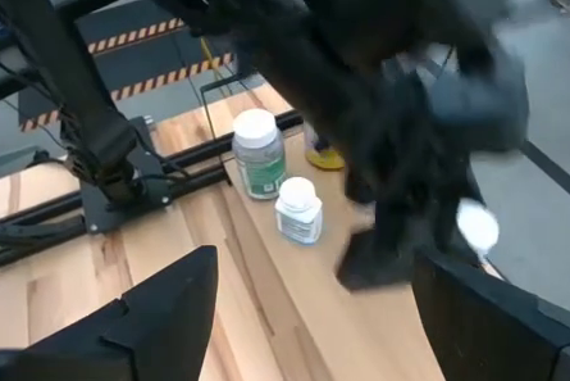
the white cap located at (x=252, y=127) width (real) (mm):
52
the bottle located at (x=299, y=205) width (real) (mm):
53
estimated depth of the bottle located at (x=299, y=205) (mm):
461
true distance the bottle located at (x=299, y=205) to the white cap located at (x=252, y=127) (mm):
110
